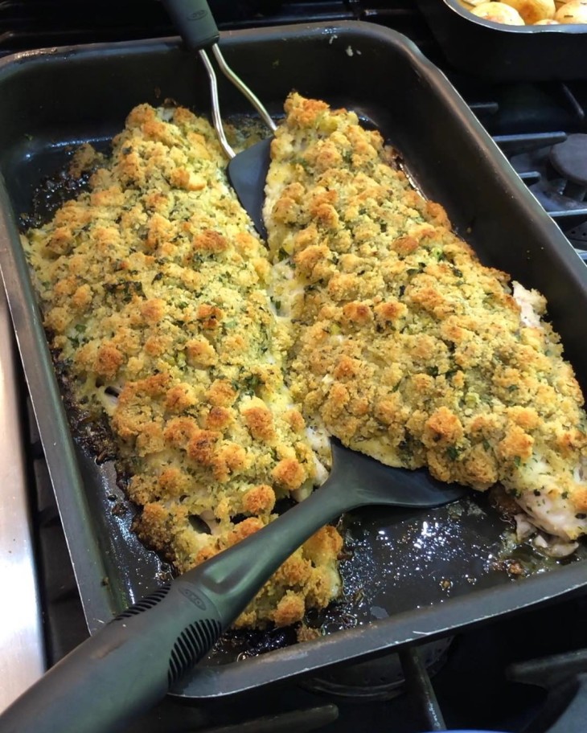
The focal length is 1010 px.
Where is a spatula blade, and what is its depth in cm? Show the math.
Pixel: (387, 481)
Opposite edges: (332, 467), (461, 497)
Size in pixels = sqrt((461 - 332)^2 + (497 - 467)^2) = 132 px
True size ≈ 8.5 cm
Depth = focal length * true size / size in pixels = 1010 * 8.5 / 132 = 65.0 cm
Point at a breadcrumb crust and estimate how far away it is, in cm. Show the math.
Pixel: (180, 350)
Opposite edges: (128, 116), (277, 623)
Size in pixels = sqrt((277 - 128)^2 + (623 - 116)^2) = 528 px
True size ≈ 35.1 cm
Depth = focal length * true size / size in pixels = 1010 * 35.1 / 528 = 67.1 cm
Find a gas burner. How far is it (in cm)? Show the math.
Pixel: (375, 674)
Opposite edges: (303, 687), (446, 653)
Size in pixels = sqrt((446 - 303)^2 + (687 - 653)^2) = 147 px
True size ≈ 9.2 cm
Depth = focal length * true size / size in pixels = 1010 * 9.2 / 147 = 63.2 cm
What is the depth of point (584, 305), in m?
0.68
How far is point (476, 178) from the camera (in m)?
0.76
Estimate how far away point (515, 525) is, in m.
0.65
